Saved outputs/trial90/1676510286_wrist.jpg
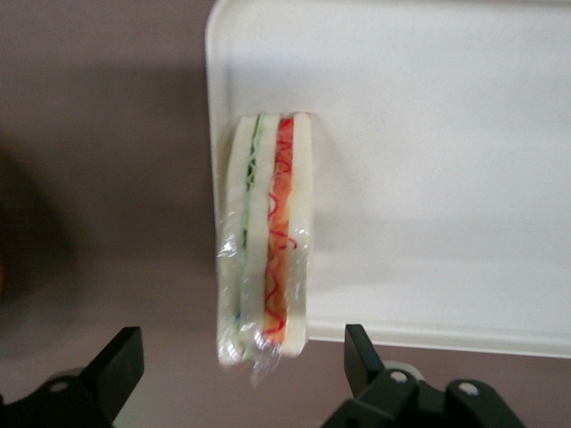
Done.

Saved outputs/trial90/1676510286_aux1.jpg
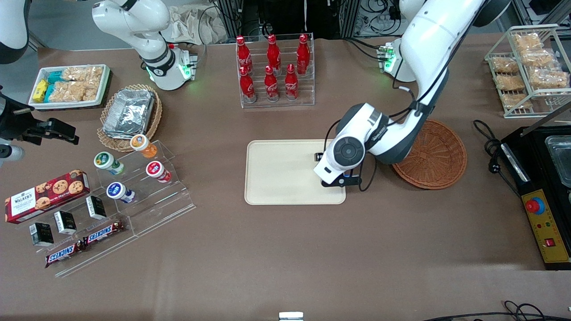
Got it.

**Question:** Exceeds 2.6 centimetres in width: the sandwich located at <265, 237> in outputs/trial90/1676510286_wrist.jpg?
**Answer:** Yes.

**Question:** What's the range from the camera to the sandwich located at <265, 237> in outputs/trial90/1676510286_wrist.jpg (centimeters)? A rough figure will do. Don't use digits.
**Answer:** Eighteen centimetres.

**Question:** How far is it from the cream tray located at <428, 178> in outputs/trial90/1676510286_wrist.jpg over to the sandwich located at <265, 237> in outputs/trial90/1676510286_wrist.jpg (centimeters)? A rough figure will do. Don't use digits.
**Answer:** Thirteen centimetres.

